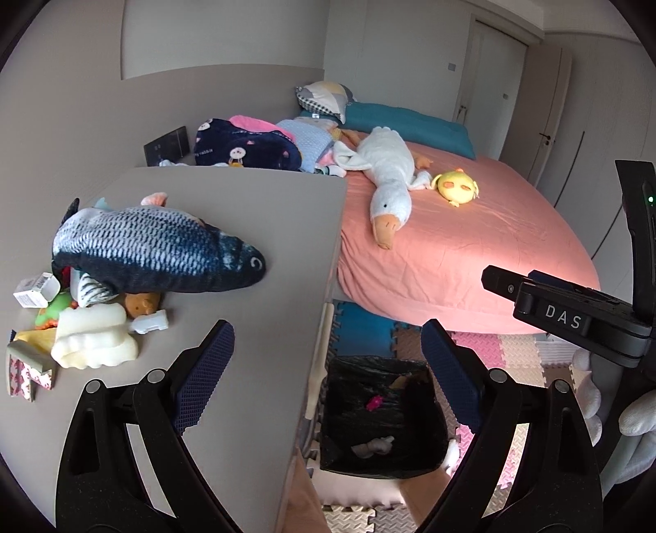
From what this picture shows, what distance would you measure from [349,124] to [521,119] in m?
2.331

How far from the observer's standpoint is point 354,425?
0.707 meters

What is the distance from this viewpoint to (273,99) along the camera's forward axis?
1.152m

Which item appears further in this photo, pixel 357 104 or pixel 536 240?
pixel 357 104

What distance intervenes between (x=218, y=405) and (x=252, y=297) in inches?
3.84

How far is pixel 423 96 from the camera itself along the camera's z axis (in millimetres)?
2269

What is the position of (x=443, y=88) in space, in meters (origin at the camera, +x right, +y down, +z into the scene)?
(1.288, -1.956, 2.157)

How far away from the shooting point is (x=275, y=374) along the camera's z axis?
16.3cm

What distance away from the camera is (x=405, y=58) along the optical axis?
6.532 ft

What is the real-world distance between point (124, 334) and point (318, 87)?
76.91 inches

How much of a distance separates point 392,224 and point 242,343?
652 millimetres

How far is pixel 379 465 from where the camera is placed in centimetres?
58.8

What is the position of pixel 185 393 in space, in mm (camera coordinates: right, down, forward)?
(-46, 42, 63)

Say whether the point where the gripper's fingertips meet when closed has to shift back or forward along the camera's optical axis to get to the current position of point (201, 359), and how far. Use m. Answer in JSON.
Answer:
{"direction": "back", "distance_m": 0.053}

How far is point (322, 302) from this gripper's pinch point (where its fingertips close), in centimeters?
8.6

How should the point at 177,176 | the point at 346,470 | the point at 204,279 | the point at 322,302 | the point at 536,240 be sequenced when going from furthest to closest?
the point at 536,240 > the point at 346,470 > the point at 177,176 > the point at 322,302 > the point at 204,279

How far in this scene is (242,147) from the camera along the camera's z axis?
55.9cm

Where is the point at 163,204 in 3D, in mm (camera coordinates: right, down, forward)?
(-159, -54, 200)

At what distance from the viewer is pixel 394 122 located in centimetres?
160.9

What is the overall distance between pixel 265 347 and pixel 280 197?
0.736 ft

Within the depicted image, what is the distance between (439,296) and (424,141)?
1.291m

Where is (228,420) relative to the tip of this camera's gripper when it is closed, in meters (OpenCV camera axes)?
(-0.066, 0.070, 0.003)

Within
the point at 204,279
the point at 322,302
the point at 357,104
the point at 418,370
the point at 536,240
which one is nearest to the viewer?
the point at 204,279

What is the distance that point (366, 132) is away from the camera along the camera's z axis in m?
1.645

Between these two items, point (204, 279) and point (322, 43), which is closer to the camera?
point (204, 279)

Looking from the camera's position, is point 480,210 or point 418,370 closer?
point 418,370

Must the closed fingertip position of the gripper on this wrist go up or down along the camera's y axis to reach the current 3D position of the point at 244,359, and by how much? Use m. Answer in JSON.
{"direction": "down", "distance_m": 0.038}
